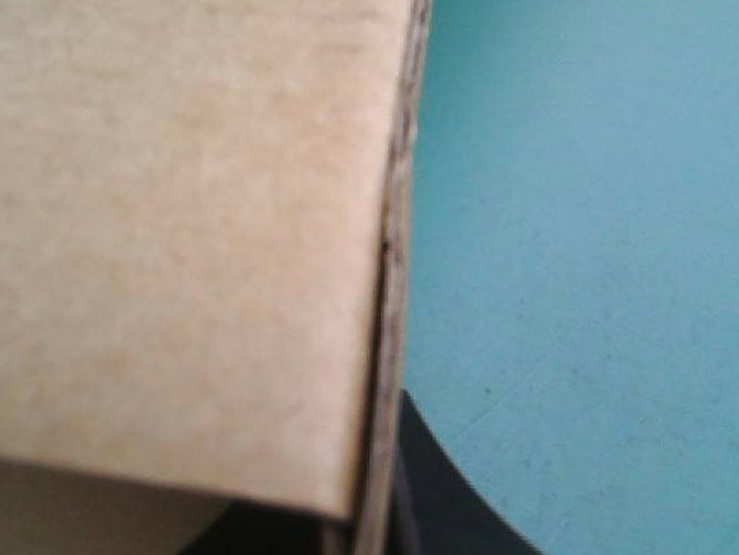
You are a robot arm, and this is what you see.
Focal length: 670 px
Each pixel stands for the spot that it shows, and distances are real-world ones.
The direct distance between pixel 629,442 and pixel 423,378 works out to 7.4 cm.
The camera's distance to pixel 640,119 comes out to 29.9 cm.
Looking through the camera, pixel 405,384 is about 24.5 cm away.
